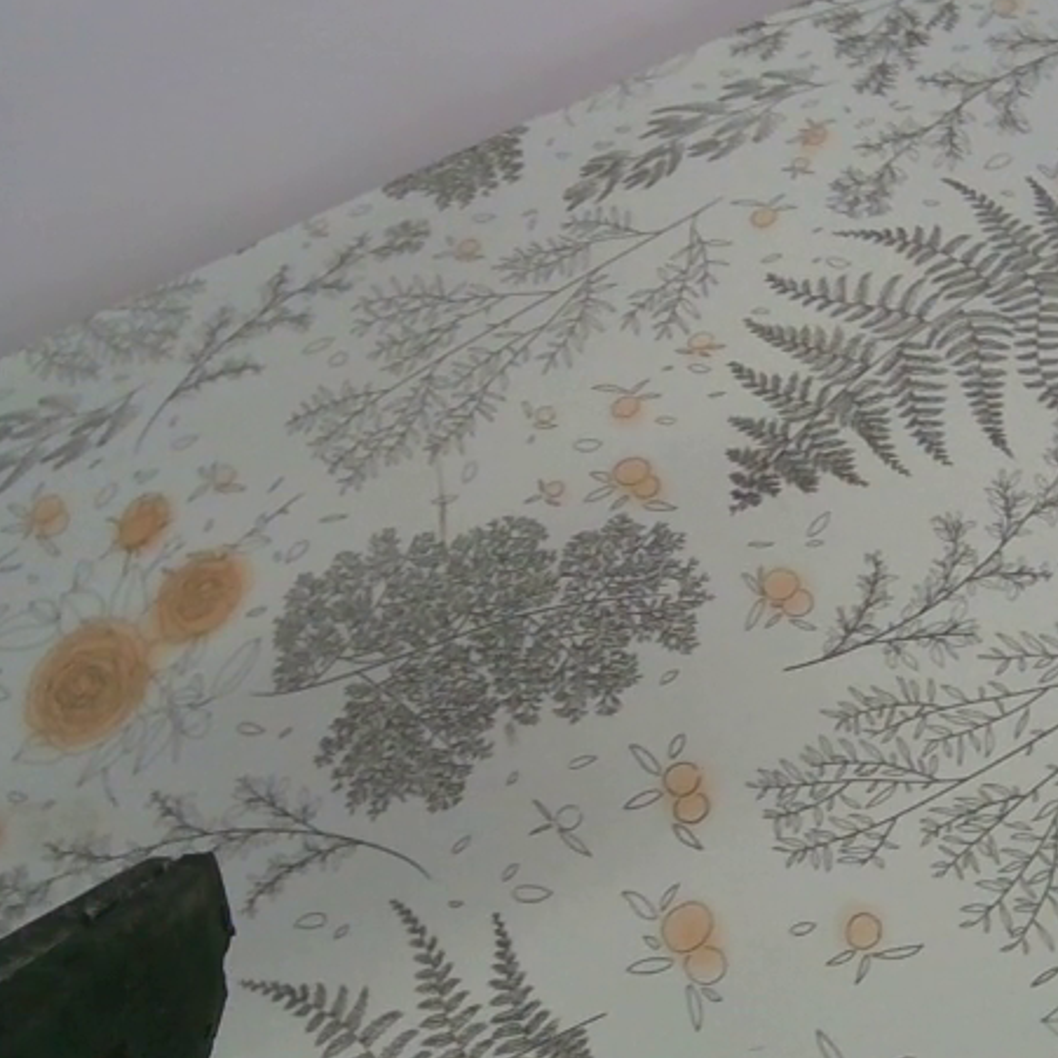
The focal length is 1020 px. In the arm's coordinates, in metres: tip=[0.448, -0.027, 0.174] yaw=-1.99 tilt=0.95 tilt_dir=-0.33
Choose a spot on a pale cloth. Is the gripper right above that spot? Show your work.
Pale cloth: at (500, 639)
Going straight down, the gripper lands at: (793, 1022)
Error right in the picture ≈ -0.078 m
Error up in the picture ≈ 0.102 m
Picture right, in the arm's axes = (cos(yaw), sin(yaw)) = (cos(-1.99), sin(-1.99)) = (-0.407, -0.913)
Picture up, in the arm's axes = (-sin(yaw), cos(yaw)) = (0.913, -0.407)
Move = error right * picture right + error up * picture up = -0.078 * (-0.407, -0.913) + 0.102 * (0.913, -0.407) = (0.125, 0.030) m
Goal = tip + move = (0.448, -0.027) + (0.125, 0.030) = (0.573, 0.003) m
Distance to move = sqrt(0.125^2 + 0.030^2) = 0.129 m
Lined up (within 0.02 m)? 0.129 >= 0.02, so no
